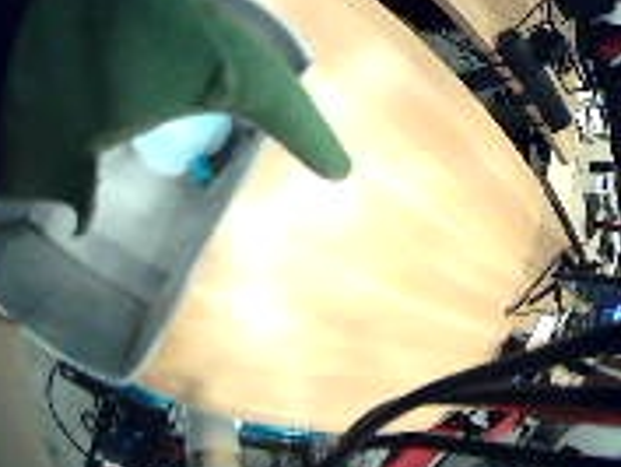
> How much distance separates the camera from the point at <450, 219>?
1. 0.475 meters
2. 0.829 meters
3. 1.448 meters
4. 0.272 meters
1
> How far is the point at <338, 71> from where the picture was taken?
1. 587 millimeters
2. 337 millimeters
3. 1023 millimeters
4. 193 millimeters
2
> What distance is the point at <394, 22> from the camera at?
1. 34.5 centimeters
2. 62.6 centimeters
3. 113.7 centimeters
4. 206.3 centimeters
1
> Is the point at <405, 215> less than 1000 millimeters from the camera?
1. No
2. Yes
2
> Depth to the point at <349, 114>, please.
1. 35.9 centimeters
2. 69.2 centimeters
1
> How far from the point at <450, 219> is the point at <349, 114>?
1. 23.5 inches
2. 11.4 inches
2
